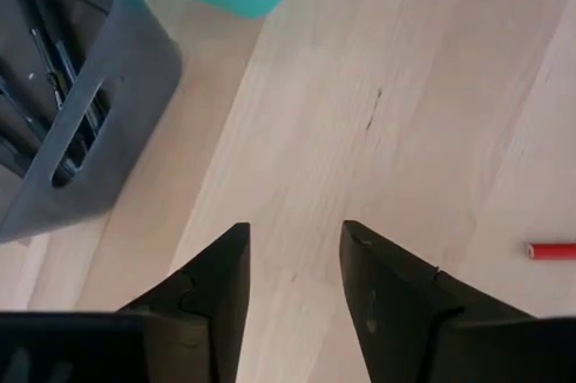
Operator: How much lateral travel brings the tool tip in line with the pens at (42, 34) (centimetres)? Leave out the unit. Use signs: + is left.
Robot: 14.0
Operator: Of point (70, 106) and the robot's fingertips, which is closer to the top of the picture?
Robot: point (70, 106)
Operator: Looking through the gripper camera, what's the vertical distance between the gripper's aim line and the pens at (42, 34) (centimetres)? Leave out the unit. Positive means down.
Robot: -6.0
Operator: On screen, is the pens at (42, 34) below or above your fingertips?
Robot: above
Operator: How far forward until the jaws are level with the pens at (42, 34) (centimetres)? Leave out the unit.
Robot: 14.9
